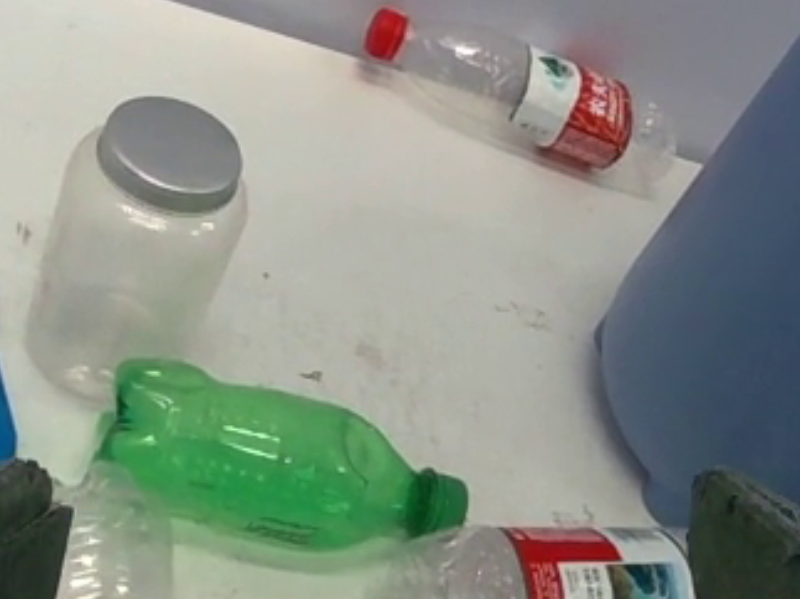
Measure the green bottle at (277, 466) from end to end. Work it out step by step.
True size ≈ 15.4 cm
Edge pixels: (113, 420), (463, 518)
Size in the image = √((463 − 113)² + (518 − 420)²) = 363 px
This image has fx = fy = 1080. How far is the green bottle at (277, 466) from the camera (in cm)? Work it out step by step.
Distance from the camera = focal length × true size / size in the image = 1080 × 15.4 / 363 = 45.8 cm
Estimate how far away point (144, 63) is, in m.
0.62
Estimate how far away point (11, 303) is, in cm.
48.6
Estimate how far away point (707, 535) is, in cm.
14.0
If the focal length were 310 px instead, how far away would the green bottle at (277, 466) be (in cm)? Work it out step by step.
Distance from the camera = focal length × true size / size in the image = 310 × 15.4 / 363 = 13.2 cm
